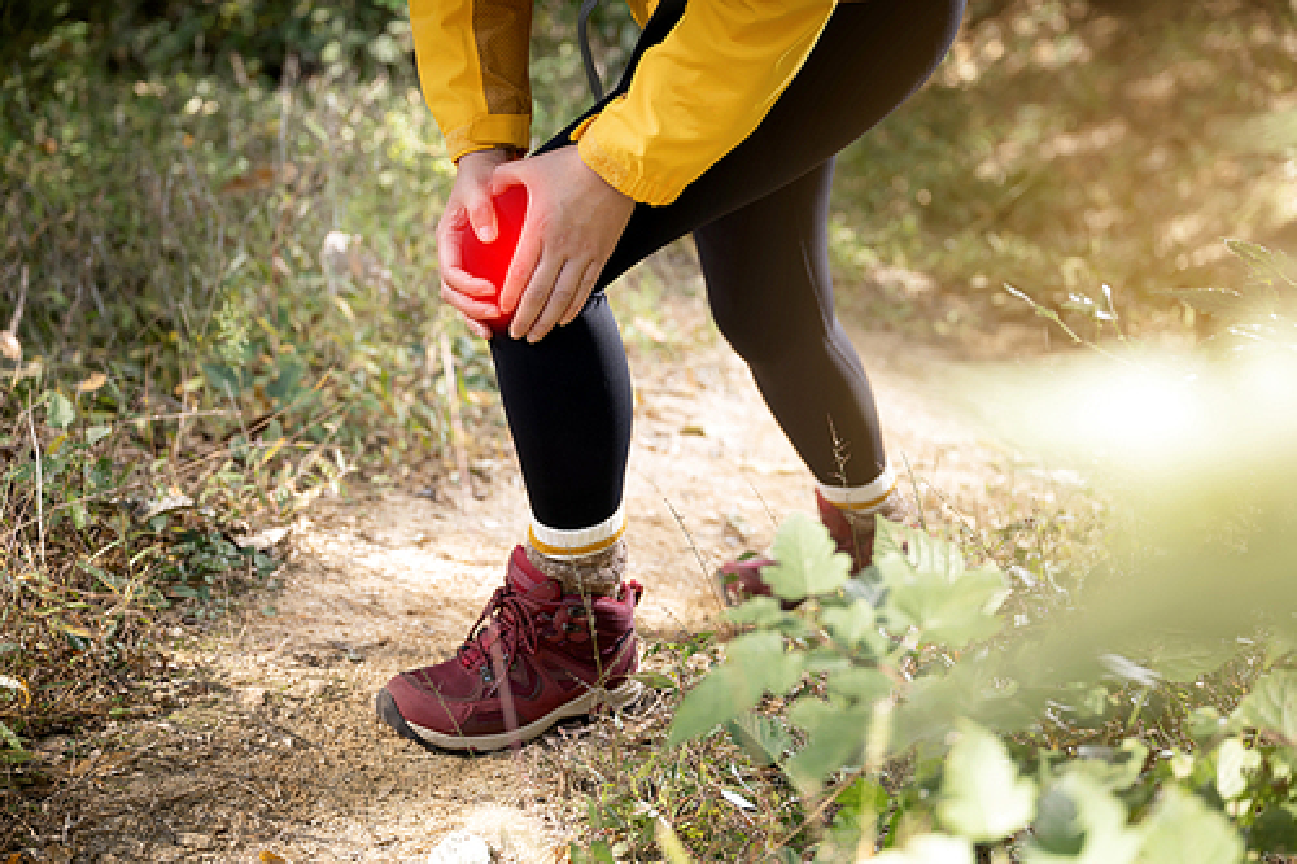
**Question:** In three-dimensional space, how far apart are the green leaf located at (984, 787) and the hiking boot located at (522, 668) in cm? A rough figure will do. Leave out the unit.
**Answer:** 59

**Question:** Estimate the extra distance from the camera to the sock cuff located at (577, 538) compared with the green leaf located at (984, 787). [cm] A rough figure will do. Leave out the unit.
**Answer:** 47

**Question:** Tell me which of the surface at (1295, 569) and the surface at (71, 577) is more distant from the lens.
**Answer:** surface at (71, 577)

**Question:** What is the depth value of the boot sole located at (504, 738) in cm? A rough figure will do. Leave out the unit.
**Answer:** 109

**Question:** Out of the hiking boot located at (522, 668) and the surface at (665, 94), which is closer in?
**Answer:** surface at (665, 94)

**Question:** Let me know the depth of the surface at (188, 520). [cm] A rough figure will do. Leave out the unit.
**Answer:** 136

